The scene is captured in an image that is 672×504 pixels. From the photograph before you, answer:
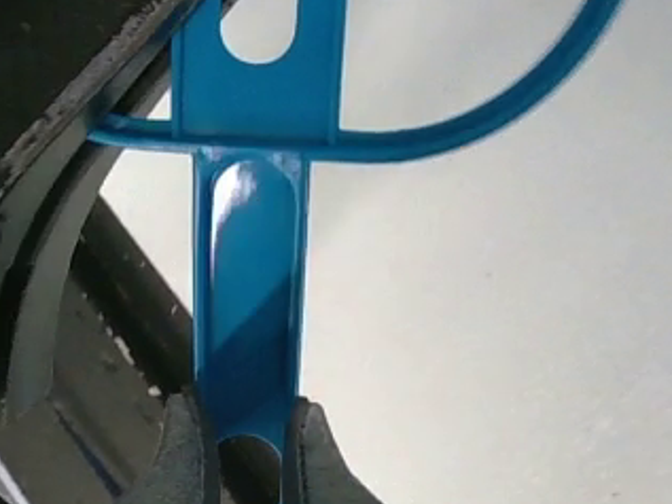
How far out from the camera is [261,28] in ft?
1.084

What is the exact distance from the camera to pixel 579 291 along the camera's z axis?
0.289m

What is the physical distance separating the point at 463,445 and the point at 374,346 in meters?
0.051

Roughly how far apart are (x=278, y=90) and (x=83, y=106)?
0.094 ft

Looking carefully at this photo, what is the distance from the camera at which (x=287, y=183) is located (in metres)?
0.131

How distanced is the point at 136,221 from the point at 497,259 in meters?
0.166

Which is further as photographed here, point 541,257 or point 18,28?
point 541,257

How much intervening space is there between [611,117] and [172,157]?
18.0 cm

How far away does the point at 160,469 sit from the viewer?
0.103 m

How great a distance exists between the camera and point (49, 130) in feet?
0.387

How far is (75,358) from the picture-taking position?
0.398 metres

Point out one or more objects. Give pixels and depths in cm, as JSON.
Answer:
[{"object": "blue brush", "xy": [253, 261], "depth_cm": 13.4}]

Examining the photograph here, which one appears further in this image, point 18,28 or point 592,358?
point 592,358

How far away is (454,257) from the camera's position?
1.010ft

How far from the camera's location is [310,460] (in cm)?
10.8

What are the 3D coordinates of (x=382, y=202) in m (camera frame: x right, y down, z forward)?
(0.017, -0.018, 0.318)

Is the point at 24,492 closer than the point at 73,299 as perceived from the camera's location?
No

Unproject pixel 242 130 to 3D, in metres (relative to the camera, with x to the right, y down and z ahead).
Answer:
(-0.014, -0.018, 0.127)
